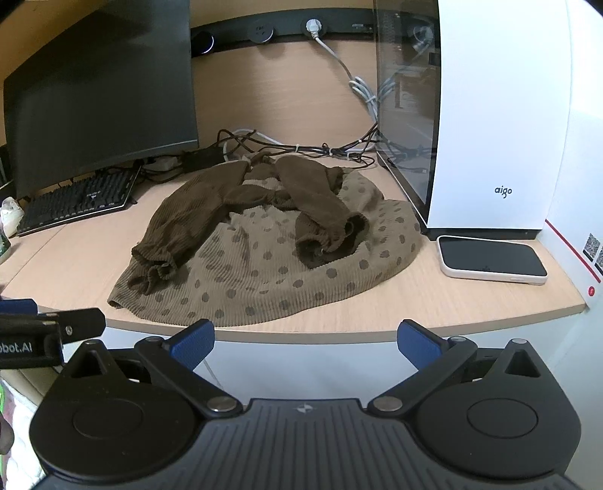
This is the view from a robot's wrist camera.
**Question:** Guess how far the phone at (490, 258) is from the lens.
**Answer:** 27.6 cm

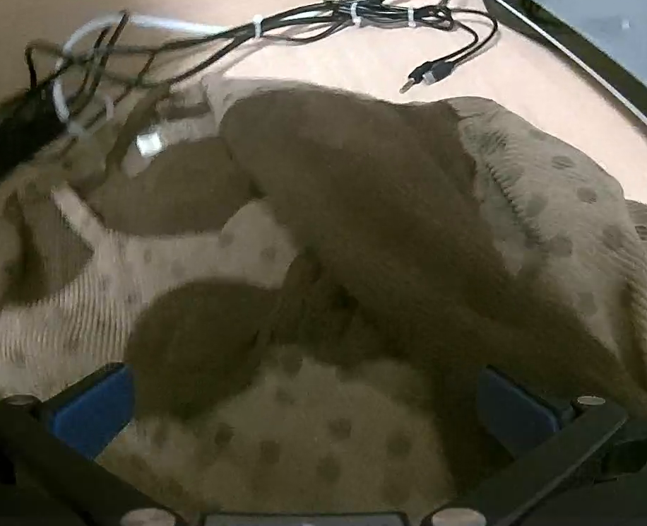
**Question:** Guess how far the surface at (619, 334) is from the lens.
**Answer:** 15.0 cm

